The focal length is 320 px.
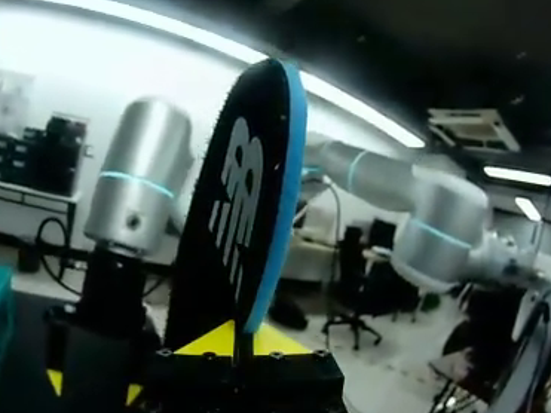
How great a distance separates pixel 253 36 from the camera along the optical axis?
2897 mm

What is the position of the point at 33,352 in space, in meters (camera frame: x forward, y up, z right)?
(0.464, -0.318, -0.504)

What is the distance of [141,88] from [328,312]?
311.9 centimetres

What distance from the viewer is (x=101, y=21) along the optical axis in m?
2.36

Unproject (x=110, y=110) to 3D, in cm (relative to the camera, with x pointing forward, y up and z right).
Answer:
(255.4, 90.5, -153.1)

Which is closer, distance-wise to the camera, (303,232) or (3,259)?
(3,259)

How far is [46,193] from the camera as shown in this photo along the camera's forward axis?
2.03 metres

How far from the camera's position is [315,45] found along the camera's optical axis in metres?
3.28

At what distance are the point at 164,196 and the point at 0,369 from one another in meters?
0.51

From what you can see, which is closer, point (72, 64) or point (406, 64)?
point (72, 64)

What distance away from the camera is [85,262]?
8.757 feet

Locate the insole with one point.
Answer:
(247, 196)

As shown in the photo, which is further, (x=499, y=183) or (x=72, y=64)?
(x=499, y=183)

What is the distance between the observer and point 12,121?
6.340ft

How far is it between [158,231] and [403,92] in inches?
179.46

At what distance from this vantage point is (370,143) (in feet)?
14.07

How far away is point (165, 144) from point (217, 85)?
3.03 metres

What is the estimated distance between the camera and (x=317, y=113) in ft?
12.44
